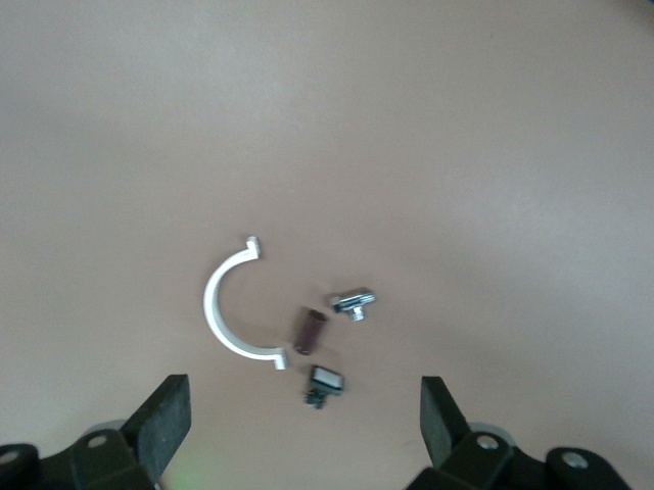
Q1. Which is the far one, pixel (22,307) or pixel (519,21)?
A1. I'd go with pixel (22,307).

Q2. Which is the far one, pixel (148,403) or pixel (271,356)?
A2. I'd go with pixel (271,356).

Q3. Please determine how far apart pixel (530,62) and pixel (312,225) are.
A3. About 35.1 centimetres, straight-line.

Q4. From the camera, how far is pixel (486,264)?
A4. Estimated at 56.1 centimetres.

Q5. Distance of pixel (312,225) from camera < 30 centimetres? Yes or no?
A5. No

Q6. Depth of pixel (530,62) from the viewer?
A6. 49.9 centimetres or so.

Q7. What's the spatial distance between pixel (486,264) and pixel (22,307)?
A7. Roughly 68.8 centimetres.

